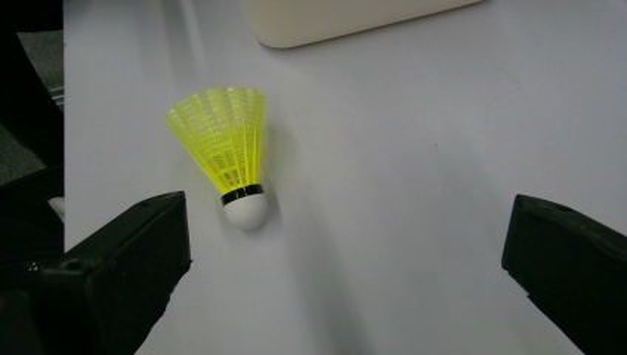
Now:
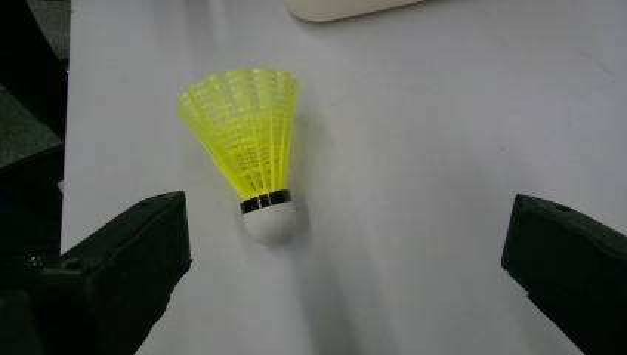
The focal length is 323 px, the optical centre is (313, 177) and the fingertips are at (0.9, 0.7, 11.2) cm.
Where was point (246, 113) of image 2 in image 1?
[223, 122]
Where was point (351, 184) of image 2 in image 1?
[314, 179]
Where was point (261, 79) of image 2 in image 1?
[234, 95]
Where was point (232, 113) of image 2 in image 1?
[212, 123]
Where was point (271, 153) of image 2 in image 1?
[245, 154]
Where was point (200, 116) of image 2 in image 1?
[186, 126]
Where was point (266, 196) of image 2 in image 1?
[242, 189]
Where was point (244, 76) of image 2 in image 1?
[221, 93]
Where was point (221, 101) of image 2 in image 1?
[202, 113]
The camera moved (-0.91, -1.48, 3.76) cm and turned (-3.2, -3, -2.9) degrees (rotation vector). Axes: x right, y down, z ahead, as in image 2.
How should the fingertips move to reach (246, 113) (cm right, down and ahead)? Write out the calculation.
Same point in image 1: (223, 122)
Lens distortion: small
Without the rotation = (223, 122) rotated by (3.2, 3, 2.9) degrees = (243, 100)
Parallax in y = 100 - 113 = -13 px
Pixels from centre = 100 - 177 = -77 px
Depth = (focal length * move down - pixels from centre * move ahead) / parallax = (323 * (-1.48) - (-77) * 3.76) / (-13) = (-478.04 - (-289.52)) / (-13) = -188.52 / (-13) = 14.5 cm
Right of the camera = (x - centre x) * depth / focal length = (246 - 313) * 14.5 / 323 = -3.0 cm
Down from the camera = (y - centre y) * depth / focal length = (113 - 177) * 14.5 / 323 = -2.9 cm
From the fingertips = (right, down, depth) - fingertips = (-3.0, -2.9, 14.5) - (0.9, 0.7, 11.2) = (-3.9, -3.6, 3.3) cm
If I closed now, would that point be between the fingertips? no
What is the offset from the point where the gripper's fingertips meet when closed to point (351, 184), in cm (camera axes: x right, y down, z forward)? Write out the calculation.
Same point in image 1: (314, 179)
Lens distortion: small
Without the rotation = (314, 179) rotated by (3.2, 3, 2.9) degrees = (331, 161)
Parallax in y = 161 - 184 = -23 px
Pixels from centre = 161 - 177 = -16 px
Depth = (focal length * move down - pixels from centre * move ahead) / parallax = (323 * (-1.48) - (-16) * 3.76) / (-23) = (-478.04 - (-60.16)) / (-23) = -417.88 / (-23) = 18.2 cm
Right of the camera = (x - centre x) * depth / focal length = (351 - 313) * 18.2 / 323 = 2.1 cm
Down from the camera = (y - centre y) * depth / focal length = (184 - 177) * 18.2 / 323 = 0.4 cm
From the fingertips = (right, down, depth) - fingertips = (2.1, 0.4, 18.2) - (0.9, 0.7, 11.2) = (1.2, -0.3, 7.0) cm
If I closed now, would that point be between the fingertips? no
